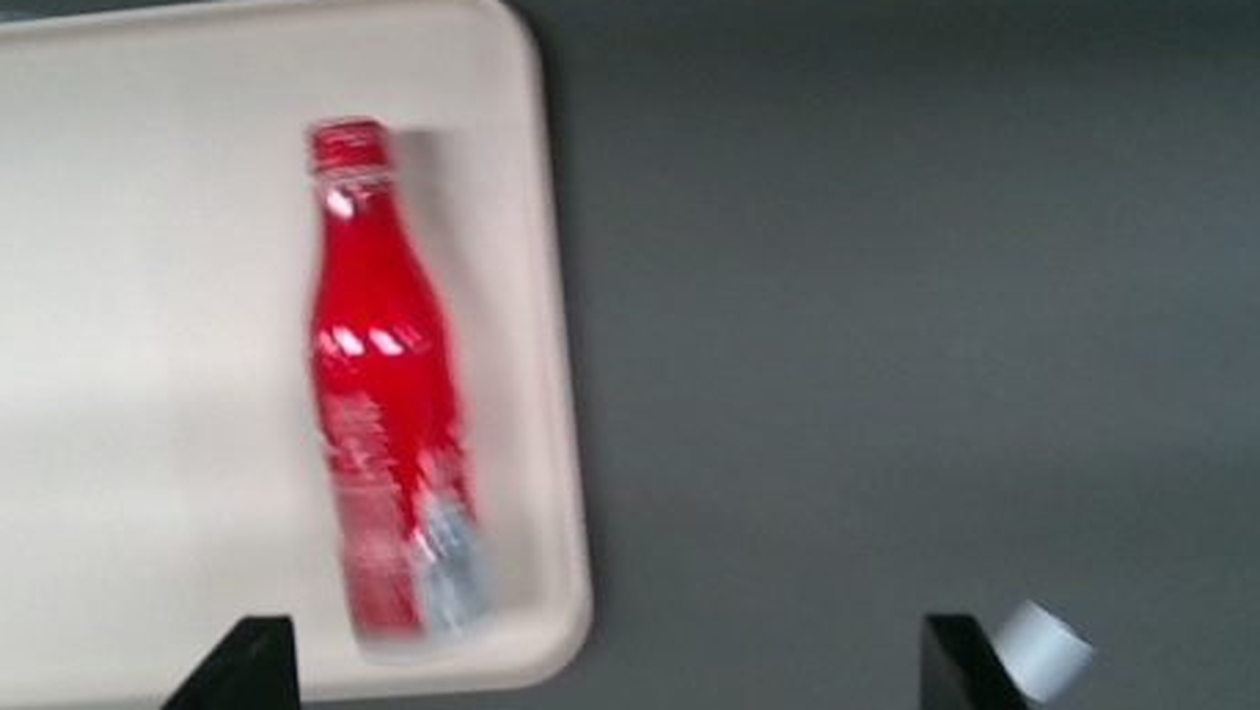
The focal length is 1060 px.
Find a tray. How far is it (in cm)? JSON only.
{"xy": [50, 463], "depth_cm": 42.3}
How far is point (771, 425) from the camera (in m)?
0.42
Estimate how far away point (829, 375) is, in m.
0.42
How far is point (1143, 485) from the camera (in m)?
0.42
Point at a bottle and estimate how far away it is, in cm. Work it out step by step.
Position in the image: (381, 350)
Edge pixels: (340, 118), (426, 648)
Size in pixels = √((426 - 340)² + (648 - 118)²) = 537 px
Actual size ≈ 19.5 cm
Distance = focal length · actual size / size in pixels = 1060 · 19.5 / 537 = 38.5 cm
